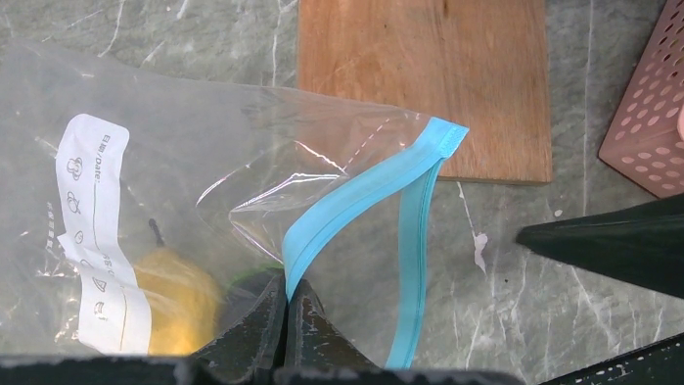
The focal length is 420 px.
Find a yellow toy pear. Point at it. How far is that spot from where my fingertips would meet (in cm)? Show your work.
Where the fingertips would meet: pixel (293, 286), depth ≈ 14.9 cm
Yellow toy pear: pixel (181, 308), depth ≈ 28.5 cm
Forward = object depth - fingertip depth = 28.5 - 14.9 = 13.6 cm
Right of the fingertips ≈ -8.1 cm
Down from the fingertips ≈ 3.1 cm
Distance = √(forward² + right² + down²) = √(13.6² + (-8.1)² + 3.1²) = 16.1 cm
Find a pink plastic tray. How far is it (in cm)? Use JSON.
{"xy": [655, 97], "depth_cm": 34.0}
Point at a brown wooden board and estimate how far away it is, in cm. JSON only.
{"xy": [426, 76], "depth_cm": 35.0}
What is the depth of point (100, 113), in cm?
31.9
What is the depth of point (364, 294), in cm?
33.7
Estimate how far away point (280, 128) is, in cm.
33.8
